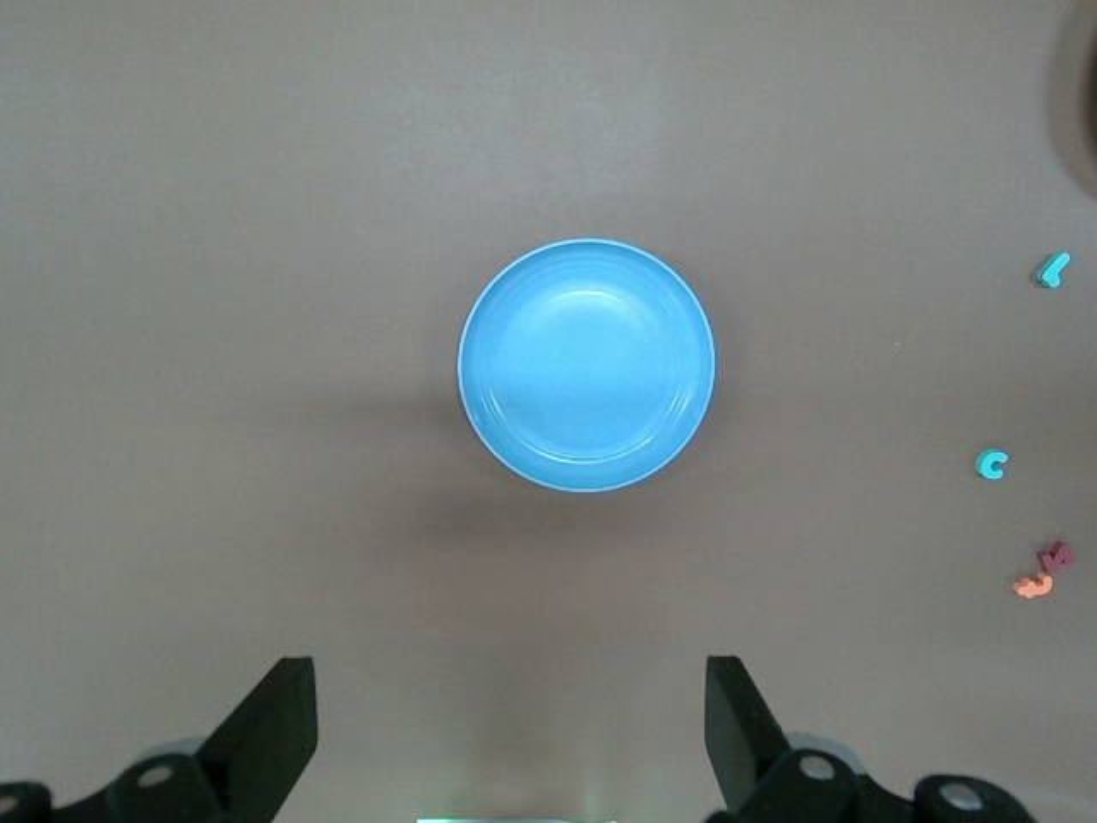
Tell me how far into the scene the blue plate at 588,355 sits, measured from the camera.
20.7 inches or so.
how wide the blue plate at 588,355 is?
7.7 inches or so.
